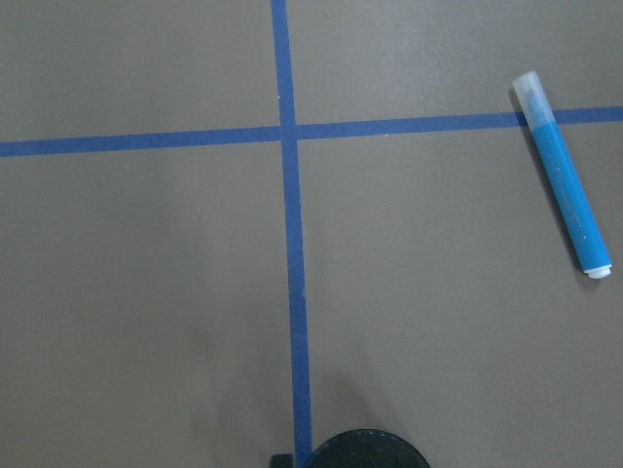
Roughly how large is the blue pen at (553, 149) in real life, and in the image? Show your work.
Real size ~ 13.3 cm
Edge pixels: (525, 74), (601, 277)
Apparent size = sqrt((601 - 525)**2 + (277 - 74)**2) = 217 px
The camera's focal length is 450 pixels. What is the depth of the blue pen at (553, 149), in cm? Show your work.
Depth = focal length * real size / apparent size = 450 * 13.3 / 217 = 27.6 cm
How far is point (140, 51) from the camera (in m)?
0.303
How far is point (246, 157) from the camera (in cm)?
28.9
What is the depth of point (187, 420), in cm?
25.9
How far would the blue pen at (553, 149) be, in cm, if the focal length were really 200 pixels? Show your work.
Depth = focal length * real size / apparent size = 200 * 13.3 / 217 = 12.3 cm
